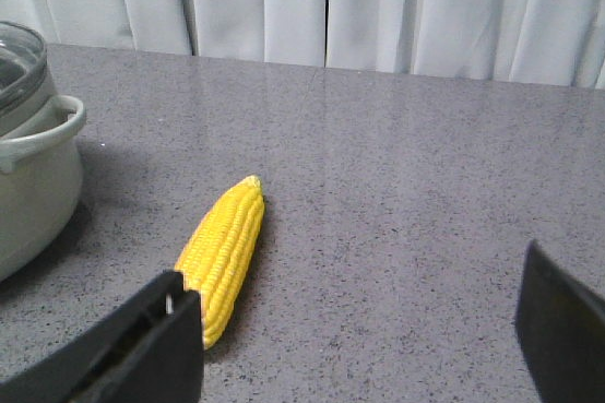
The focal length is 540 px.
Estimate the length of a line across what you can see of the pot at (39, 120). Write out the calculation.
Physical size ≈ 16.2 cm
Edges: (43, 39), (43, 248)
Apparent size = 248 − 39 = 209 px
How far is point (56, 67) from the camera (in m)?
0.743
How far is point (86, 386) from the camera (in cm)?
7.3
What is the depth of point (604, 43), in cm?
74.2
